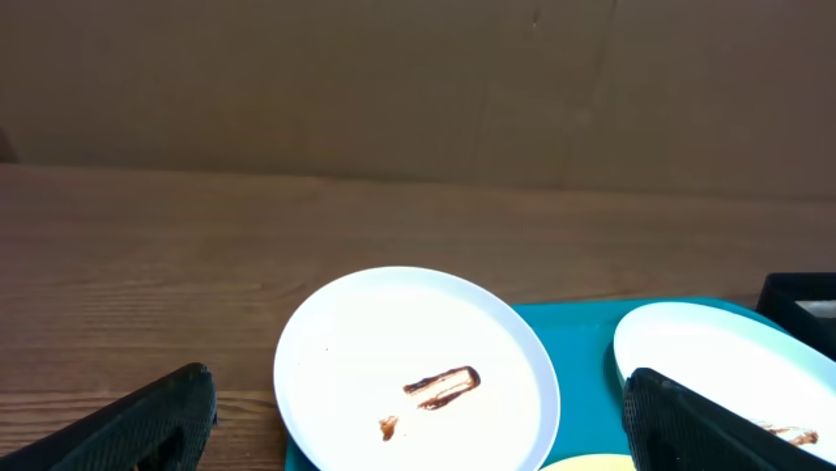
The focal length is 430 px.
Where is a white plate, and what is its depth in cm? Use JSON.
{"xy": [399, 325], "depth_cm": 32.1}
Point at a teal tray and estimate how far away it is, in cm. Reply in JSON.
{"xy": [572, 326], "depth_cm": 36.2}
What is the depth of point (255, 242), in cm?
43.7
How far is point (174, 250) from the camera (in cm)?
41.2
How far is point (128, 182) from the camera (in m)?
0.525
